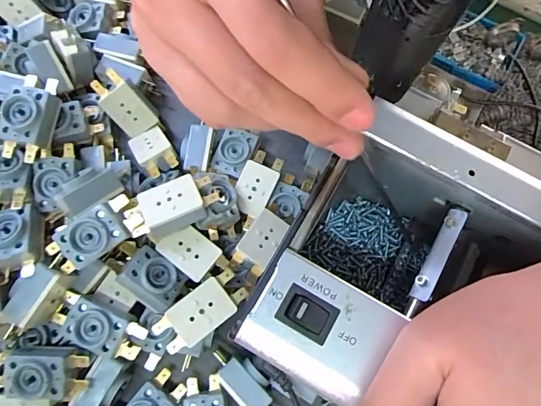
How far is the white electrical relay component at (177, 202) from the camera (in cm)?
26.4
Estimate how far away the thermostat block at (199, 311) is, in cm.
25.3
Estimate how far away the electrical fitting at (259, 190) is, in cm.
30.1
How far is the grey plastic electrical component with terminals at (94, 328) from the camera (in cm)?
26.1
